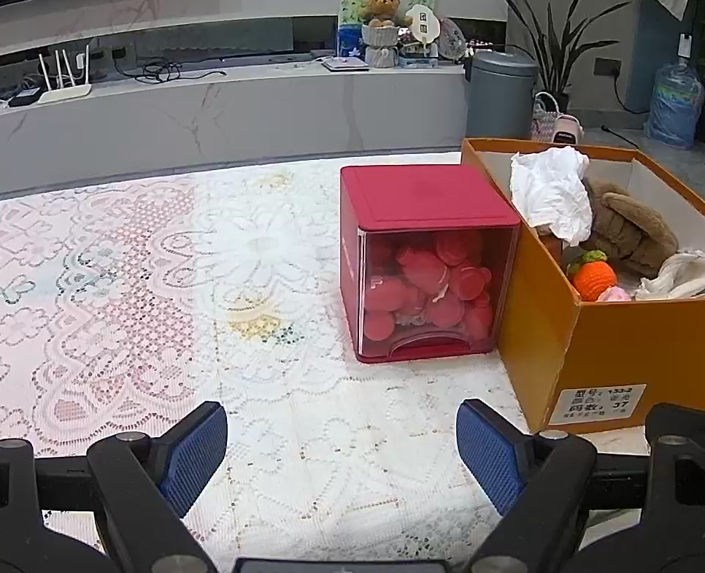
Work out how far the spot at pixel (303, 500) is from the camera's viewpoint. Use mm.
roughly 303 millimeters
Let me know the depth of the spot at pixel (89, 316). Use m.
roughly 0.443 meters
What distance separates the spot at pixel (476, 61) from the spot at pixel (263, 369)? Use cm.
roughly 164.3 centimeters
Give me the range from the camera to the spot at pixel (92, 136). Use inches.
roughly 64.3 inches
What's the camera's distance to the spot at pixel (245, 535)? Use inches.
roughly 11.0 inches
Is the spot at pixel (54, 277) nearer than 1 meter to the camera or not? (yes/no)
yes
